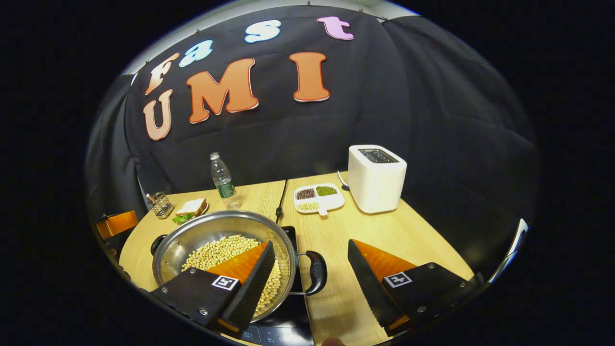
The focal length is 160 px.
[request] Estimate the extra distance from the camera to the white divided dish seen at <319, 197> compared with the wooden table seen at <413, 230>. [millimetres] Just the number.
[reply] 202
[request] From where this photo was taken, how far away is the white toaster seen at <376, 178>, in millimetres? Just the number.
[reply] 338
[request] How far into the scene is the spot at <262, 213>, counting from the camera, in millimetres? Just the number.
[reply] 476
